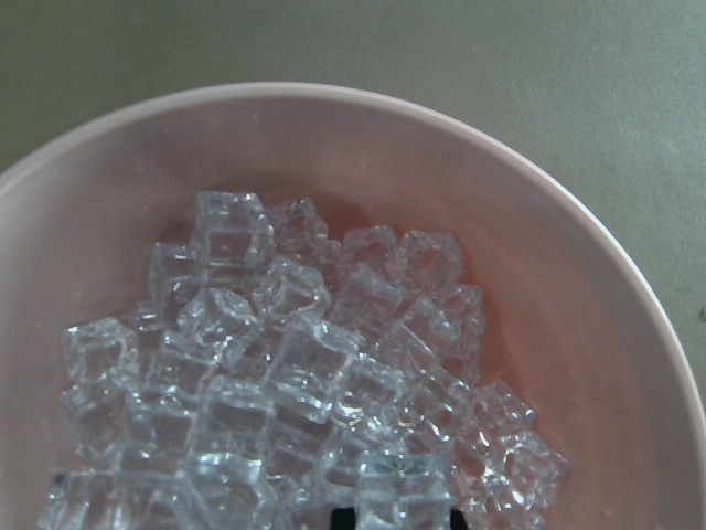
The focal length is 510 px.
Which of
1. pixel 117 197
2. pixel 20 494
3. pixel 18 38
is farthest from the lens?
pixel 18 38

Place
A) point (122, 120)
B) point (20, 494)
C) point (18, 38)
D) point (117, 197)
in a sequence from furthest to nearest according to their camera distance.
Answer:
point (18, 38) > point (20, 494) > point (117, 197) > point (122, 120)

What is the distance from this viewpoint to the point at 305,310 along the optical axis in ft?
0.549

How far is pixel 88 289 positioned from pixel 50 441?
5.4 cm

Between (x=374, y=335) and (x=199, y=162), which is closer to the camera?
(x=199, y=162)

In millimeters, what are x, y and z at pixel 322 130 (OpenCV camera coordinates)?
(-8, -33, 128)

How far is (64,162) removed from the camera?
0.117m

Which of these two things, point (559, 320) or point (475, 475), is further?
point (475, 475)

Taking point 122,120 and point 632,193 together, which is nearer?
point 122,120

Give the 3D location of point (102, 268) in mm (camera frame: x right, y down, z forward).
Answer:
(-78, 2, 158)

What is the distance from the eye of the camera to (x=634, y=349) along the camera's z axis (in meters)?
0.128

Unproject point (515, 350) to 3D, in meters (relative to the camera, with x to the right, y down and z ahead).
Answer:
(0.056, 0.030, 0.177)

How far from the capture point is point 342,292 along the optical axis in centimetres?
17.0

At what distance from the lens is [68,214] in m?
0.131

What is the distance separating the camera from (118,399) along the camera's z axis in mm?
167

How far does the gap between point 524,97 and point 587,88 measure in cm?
2.8

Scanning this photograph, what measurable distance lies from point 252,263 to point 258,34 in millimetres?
109

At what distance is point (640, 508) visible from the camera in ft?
0.451

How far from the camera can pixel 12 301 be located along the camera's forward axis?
0.454 feet

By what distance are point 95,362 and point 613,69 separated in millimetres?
237

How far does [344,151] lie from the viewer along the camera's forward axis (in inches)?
5.43

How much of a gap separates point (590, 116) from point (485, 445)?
14.7 cm

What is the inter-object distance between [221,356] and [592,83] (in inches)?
7.55
